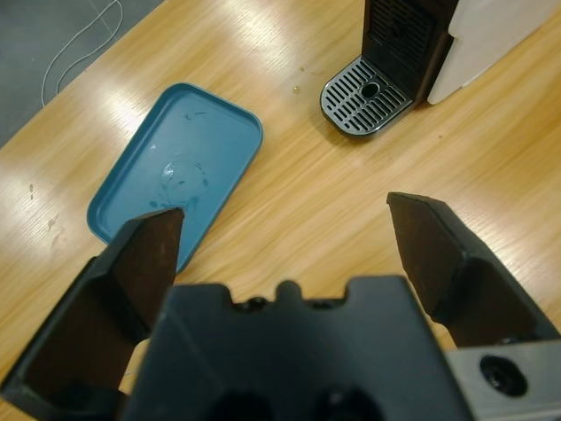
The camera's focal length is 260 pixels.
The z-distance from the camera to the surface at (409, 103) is 28.3 centimetres.
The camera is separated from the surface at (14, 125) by 164.3 centimetres.
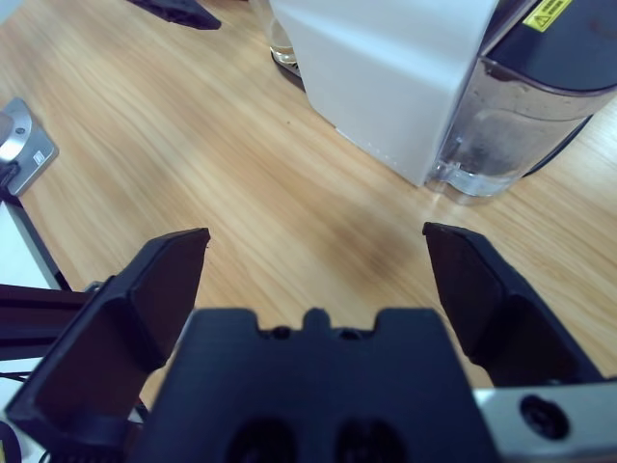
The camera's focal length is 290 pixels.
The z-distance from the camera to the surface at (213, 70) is 41.0 centimetres.
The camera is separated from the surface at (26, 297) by 21.4 centimetres.
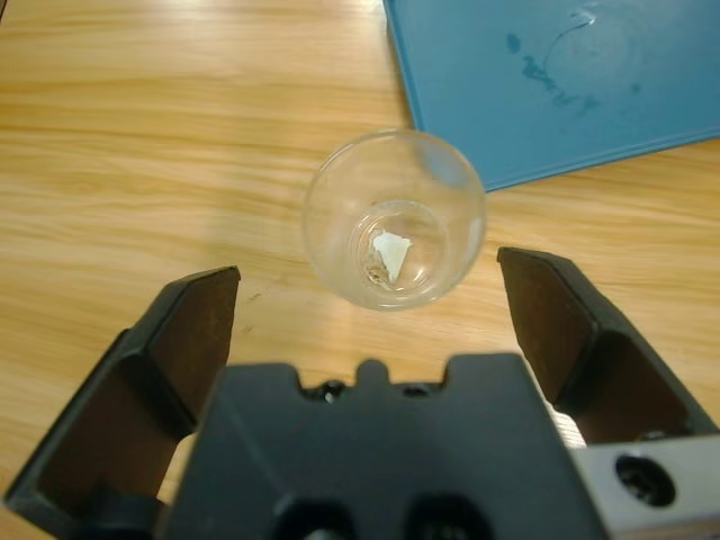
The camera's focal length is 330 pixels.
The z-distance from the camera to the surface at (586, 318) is 7.4 centimetres.
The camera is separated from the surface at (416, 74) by 21.8 centimetres.
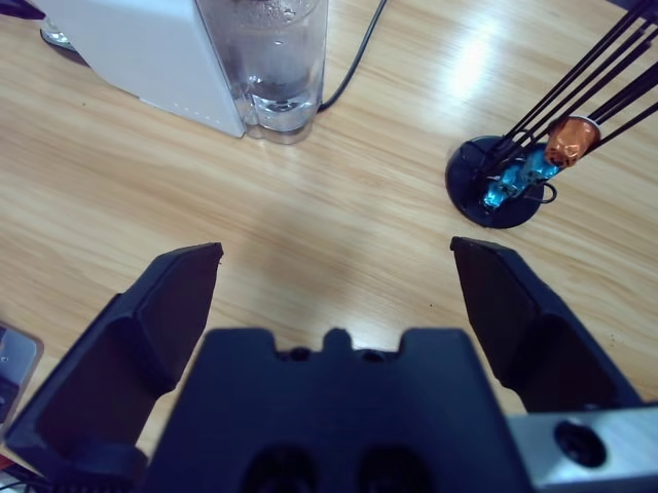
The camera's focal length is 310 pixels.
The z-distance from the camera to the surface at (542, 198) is 34.2 centimetres.
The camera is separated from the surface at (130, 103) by 33.9 centimetres.
